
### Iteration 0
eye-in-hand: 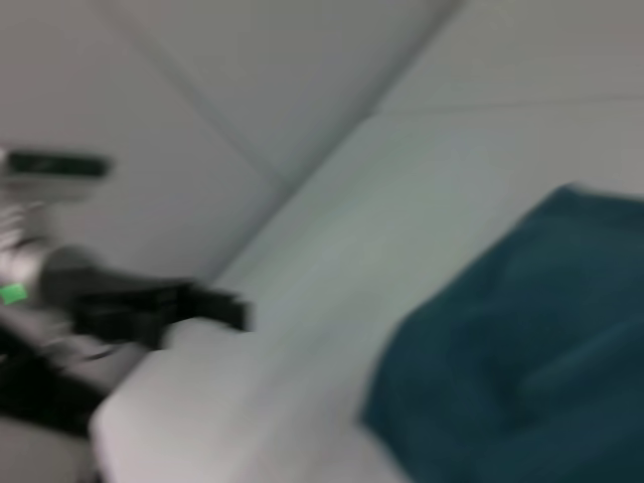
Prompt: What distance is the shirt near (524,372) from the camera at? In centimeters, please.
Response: 37.7 centimeters


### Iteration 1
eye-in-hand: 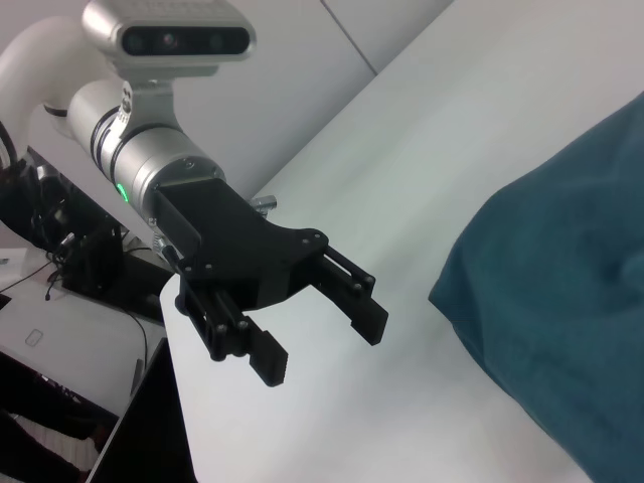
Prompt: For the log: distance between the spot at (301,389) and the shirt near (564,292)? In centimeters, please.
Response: 21.1 centimeters

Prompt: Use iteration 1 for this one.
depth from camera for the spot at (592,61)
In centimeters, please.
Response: 50.7 centimeters

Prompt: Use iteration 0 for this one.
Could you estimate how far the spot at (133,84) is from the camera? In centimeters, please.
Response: 80.3 centimeters

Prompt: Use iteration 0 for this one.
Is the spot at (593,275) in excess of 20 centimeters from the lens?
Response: yes

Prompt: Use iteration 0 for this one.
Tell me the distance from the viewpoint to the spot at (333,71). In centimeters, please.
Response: 93.2 centimeters

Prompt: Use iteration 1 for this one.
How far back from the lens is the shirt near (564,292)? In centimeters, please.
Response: 36.2 centimeters

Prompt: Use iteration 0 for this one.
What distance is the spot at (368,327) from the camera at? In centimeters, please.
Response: 51.3 centimeters

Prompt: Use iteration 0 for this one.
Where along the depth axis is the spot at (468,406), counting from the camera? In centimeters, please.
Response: 38.8 centimeters

